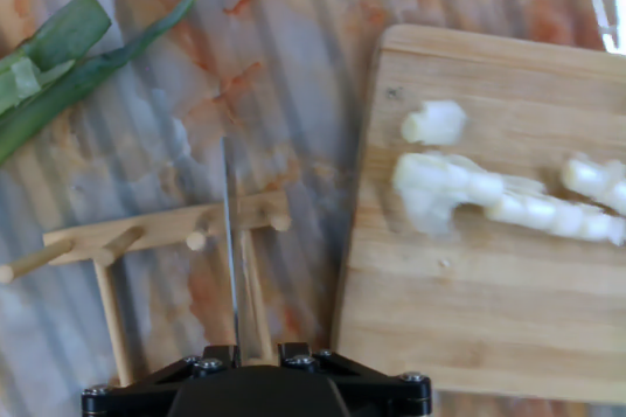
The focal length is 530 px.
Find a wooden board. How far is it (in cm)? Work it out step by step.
Position in the image: (488, 307)
Edges: (478, 390), (523, 42)
Apparent size = sqrt((523 - 478)**2 + (390 - 42)**2) = 351 px
Actual size ~ 23.3 cm
Distance = focal length * actual size / apparent size = 530 * 23.3 / 351 = 35.2 cm
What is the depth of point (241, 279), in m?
0.35
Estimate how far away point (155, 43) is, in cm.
33.8
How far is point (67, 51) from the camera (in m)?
0.29
